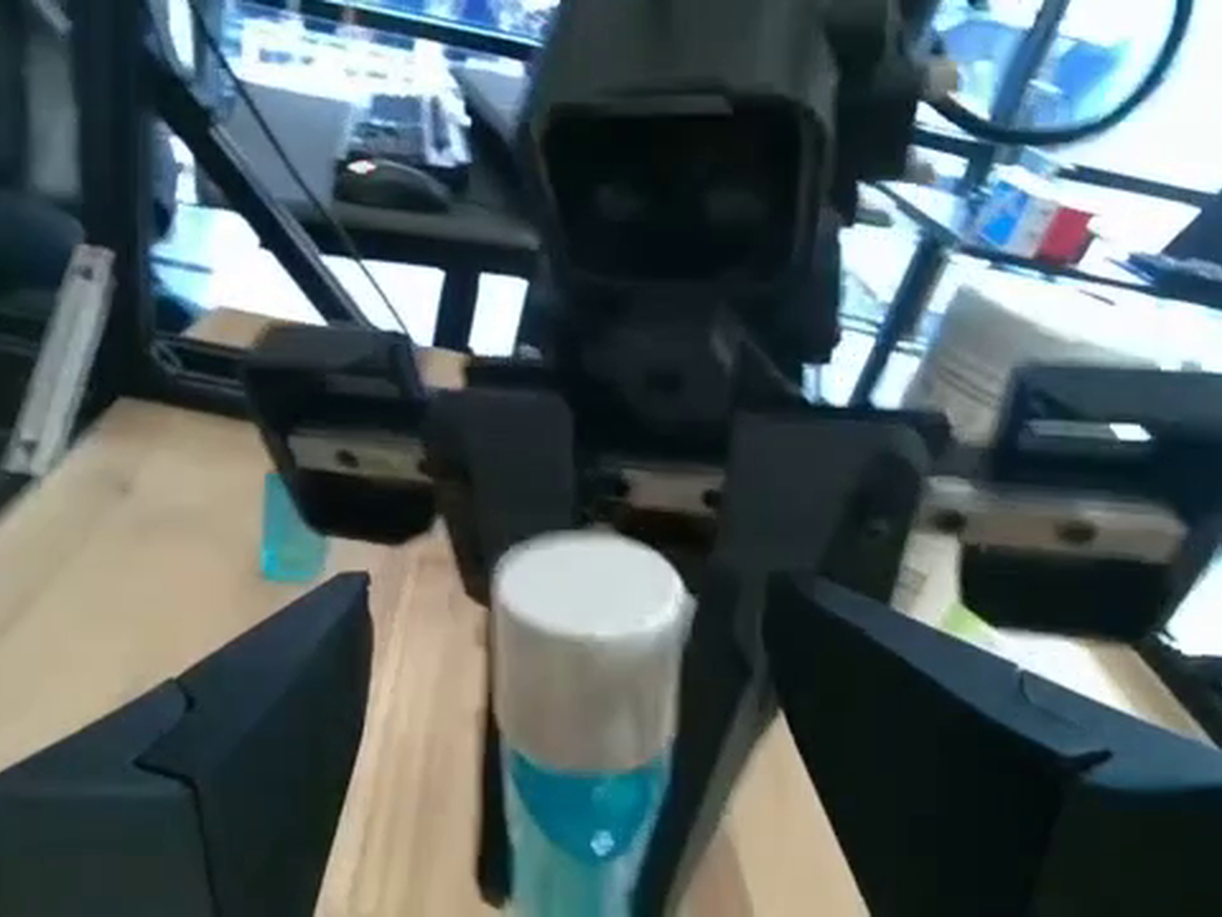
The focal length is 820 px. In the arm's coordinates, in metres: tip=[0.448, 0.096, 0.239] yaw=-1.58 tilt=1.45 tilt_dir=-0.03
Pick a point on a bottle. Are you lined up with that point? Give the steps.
Bottle: at (584, 762)
Going straight down, the gripper lands at: (585, 596)
Offset right in the picture ≈ 0.000 m
Offset up in the picture ≈ -0.020 m
Picture right, in the arm's axes = (cos(yaw), sin(yaw)) = (cos(-1.58), sin(-1.58)) = (-0.009, -1.000)
Picture up, in the arm's axes = (-sin(yaw), cos(yaw)) = (1.000, -0.009)
Move = offset right × picture right + offset up × picture up = 0.000 × (-0.009, -1.000) + (-0.020) × (1.000, -0.009) = (-0.020, 0.000) m
New position = tip + move = (0.448, 0.096) + (-0.020, 0.000) = (0.428, 0.096) m
Length of the move = √((-0.020)² + 0.000²) = 0.02000 m
Lined up (within 0.02 m)? 0.02000 ≥ 0.02, so no
